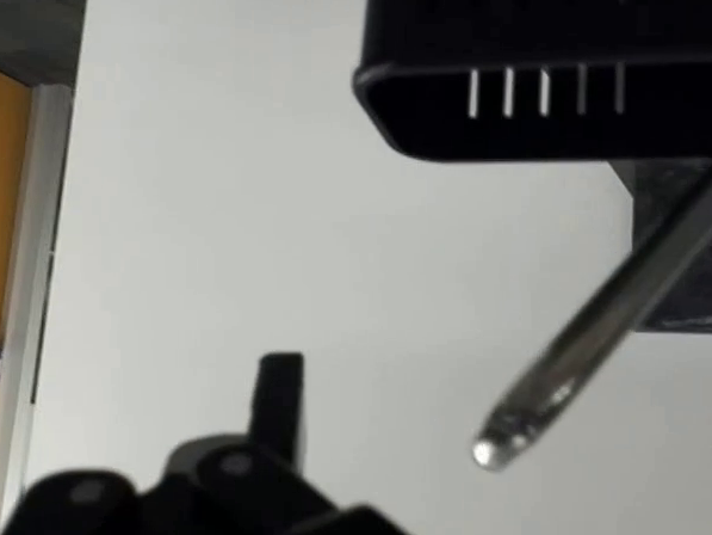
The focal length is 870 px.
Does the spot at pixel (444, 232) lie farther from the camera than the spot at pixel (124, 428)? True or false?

false

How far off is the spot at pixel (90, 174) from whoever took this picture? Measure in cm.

95.9 cm

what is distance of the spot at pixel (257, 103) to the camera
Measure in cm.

86.8 cm

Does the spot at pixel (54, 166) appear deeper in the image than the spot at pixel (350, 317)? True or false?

true

